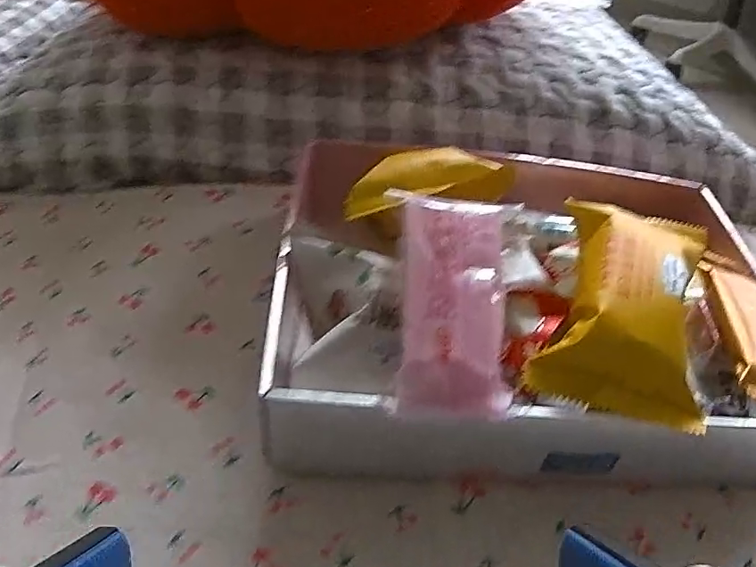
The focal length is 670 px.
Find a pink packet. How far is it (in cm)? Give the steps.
Location: (453, 316)
Endpoints: (402, 305), (504, 307)
Apparent span = sqrt((504 - 402)^2 + (307 - 305)^2) = 102 px
True span ≈ 3.6 cm
Depth = focal length * true span / apparent span = 670 * 3.6 / 102 = 23.6 cm
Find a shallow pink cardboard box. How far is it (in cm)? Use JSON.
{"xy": [538, 445], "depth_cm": 24.4}
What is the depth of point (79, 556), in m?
0.12
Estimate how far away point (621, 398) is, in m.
0.24
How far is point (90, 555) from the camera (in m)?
0.12
